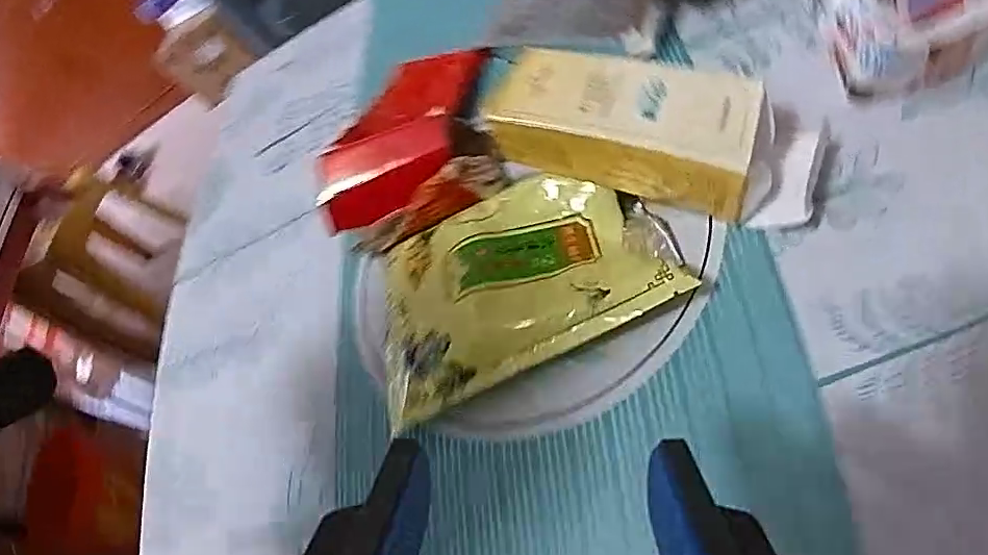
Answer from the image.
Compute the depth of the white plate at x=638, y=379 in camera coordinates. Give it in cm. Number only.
25.7

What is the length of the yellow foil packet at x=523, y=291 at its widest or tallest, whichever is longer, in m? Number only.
0.140

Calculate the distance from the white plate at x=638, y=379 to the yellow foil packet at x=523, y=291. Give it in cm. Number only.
6.3

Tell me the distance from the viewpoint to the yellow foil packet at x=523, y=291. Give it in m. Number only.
0.276

